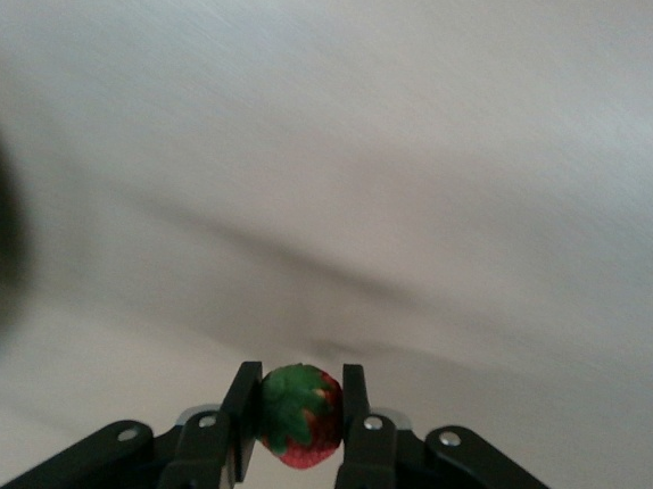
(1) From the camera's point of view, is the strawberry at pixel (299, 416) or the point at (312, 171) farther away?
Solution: the point at (312, 171)
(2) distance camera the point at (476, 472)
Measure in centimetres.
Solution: 9.7 cm
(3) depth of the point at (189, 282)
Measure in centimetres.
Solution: 19.5 cm
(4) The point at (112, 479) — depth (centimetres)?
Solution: 10.1 cm
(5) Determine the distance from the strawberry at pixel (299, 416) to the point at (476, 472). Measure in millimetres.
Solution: 56 mm
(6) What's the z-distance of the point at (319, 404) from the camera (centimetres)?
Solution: 13.7 cm
